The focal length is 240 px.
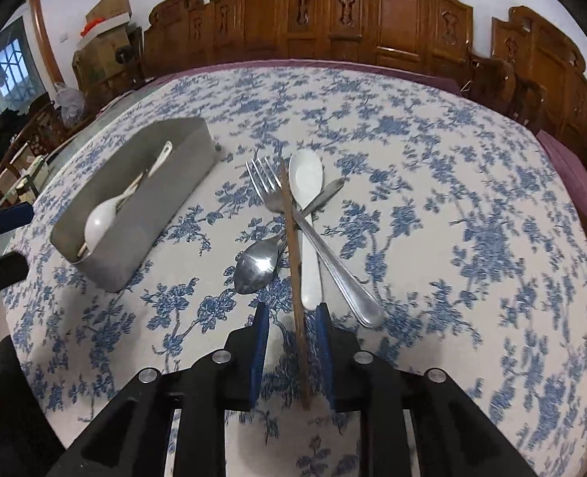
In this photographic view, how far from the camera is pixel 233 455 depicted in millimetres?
103

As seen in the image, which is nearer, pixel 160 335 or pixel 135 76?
pixel 160 335

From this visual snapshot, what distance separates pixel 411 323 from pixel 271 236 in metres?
0.13

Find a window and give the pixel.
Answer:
(0,71)

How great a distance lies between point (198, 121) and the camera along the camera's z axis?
0.25 metres

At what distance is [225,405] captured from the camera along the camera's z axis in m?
0.06

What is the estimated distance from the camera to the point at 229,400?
6.1 cm

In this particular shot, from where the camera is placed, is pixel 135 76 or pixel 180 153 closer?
pixel 180 153

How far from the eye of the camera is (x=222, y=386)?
0.06 m

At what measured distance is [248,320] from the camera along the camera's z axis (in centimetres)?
15.9

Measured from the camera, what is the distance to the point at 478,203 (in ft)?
0.67

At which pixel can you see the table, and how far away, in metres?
(471, 190), 0.216 metres

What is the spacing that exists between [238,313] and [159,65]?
1.97m

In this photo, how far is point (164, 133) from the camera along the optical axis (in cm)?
27.9

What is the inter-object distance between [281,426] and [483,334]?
0.16 meters

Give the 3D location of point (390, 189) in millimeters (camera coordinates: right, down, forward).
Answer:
(94, -48, 221)

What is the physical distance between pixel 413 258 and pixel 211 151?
235 mm

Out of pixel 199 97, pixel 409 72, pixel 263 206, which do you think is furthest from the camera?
pixel 409 72

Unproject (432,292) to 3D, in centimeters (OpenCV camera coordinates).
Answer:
(10.3, 3.9, 15.7)
